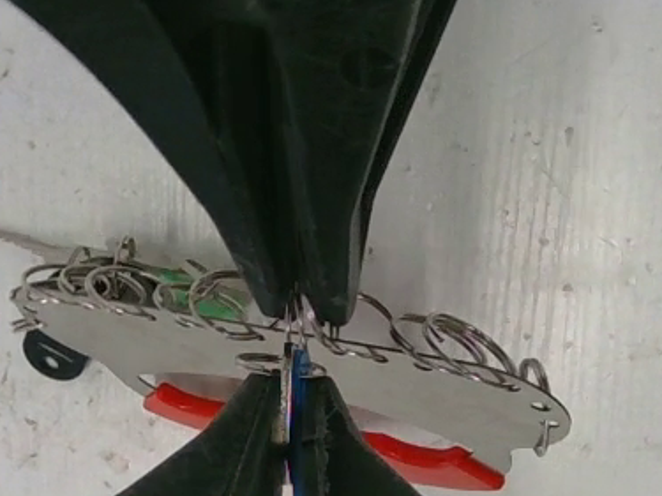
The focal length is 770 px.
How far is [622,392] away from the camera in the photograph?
0.258 m

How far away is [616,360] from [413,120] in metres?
0.106

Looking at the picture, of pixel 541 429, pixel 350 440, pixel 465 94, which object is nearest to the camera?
pixel 350 440

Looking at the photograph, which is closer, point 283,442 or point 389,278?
point 283,442

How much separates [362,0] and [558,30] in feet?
0.573

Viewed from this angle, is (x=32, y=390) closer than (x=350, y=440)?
No

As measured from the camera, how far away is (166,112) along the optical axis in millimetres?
120

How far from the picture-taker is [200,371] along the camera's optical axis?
0.706ft

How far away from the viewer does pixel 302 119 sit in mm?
117

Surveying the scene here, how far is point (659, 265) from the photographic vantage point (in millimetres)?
254

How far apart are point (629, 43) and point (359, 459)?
199 mm

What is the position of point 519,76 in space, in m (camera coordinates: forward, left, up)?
(0.249, -0.060, 0.054)

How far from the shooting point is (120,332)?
20.7 centimetres

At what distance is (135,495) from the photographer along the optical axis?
85 millimetres

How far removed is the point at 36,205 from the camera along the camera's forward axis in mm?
255

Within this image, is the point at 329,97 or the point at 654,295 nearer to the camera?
the point at 329,97

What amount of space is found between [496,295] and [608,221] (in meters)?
0.043

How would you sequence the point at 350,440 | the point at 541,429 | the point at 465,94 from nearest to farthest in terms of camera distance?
the point at 350,440 < the point at 541,429 < the point at 465,94

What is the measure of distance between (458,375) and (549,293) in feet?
0.303

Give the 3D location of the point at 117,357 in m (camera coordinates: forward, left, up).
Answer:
(0.212, 0.060, -0.031)

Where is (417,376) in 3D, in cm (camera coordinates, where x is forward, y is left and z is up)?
(17.6, -2.0, -3.0)

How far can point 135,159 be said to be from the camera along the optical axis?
0.831 feet

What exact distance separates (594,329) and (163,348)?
143 millimetres
